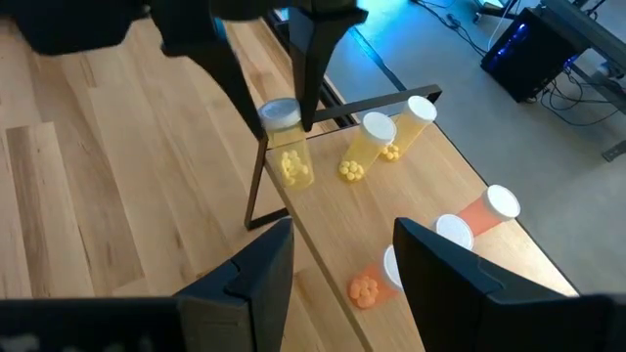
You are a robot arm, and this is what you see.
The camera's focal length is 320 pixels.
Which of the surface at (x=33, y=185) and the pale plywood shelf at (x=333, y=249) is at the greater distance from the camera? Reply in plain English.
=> Of the surface at (x=33, y=185) and the pale plywood shelf at (x=333, y=249), the more distant from the viewpoint is the surface at (x=33, y=185).
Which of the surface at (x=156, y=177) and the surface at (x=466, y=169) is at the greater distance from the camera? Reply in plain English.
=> Of the surface at (x=156, y=177) and the surface at (x=466, y=169), the more distant from the viewpoint is the surface at (x=156, y=177).
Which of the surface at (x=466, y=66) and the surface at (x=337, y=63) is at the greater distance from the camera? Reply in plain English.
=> Of the surface at (x=466, y=66) and the surface at (x=337, y=63), the more distant from the viewpoint is the surface at (x=466, y=66).
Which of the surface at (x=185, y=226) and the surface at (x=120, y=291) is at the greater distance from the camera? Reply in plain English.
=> Of the surface at (x=185, y=226) and the surface at (x=120, y=291), the more distant from the viewpoint is the surface at (x=185, y=226).
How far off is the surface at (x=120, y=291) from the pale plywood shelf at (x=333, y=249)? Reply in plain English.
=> Measured point to point, the pale plywood shelf at (x=333, y=249) and the surface at (x=120, y=291) are 0.225 m apart.
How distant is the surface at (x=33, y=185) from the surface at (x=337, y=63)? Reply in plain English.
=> Taking depth into account, the surface at (x=337, y=63) and the surface at (x=33, y=185) are 1.901 m apart.
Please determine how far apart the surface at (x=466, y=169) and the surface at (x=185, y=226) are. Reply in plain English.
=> The surface at (x=185, y=226) lies at a distance from the surface at (x=466, y=169) of about 0.314 m.
